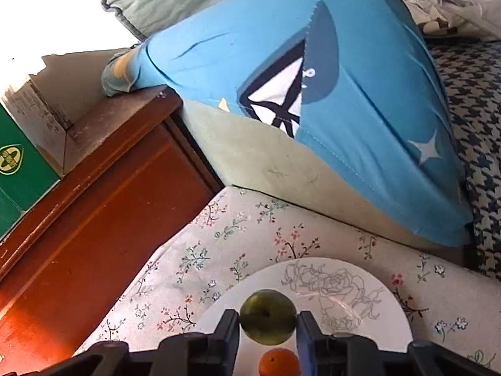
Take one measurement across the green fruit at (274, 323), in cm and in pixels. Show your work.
Physical size ≈ 2.3 cm
Endpoints: (248, 297), (289, 338)
Size in the image = √((289 - 248)² + (338 - 297)²) = 58 px
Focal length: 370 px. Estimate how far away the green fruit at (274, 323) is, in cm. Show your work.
Depth = focal length × physical size / size in the image = 370 × 2.3 / 58 = 14.7 cm
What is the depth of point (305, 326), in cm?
12.2
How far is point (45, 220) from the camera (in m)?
0.348
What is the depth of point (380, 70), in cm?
18.8
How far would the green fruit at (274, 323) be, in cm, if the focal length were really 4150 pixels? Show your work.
Depth = focal length × physical size / size in the image = 4150 × 2.3 / 58 = 164.6 cm
